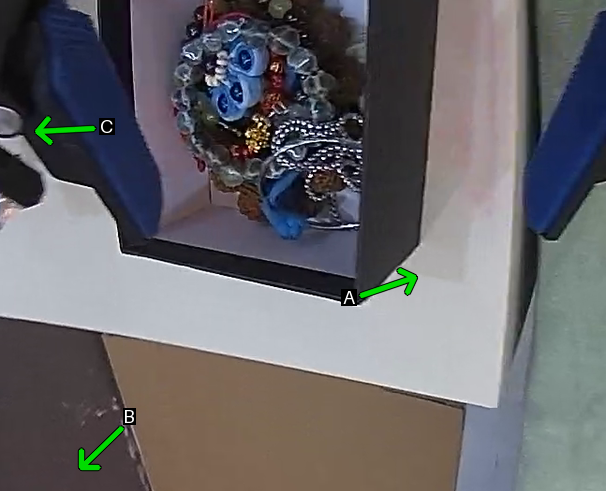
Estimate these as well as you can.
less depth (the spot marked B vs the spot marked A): spot marked A
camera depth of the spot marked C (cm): 8.9
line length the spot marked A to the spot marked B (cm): 102.6
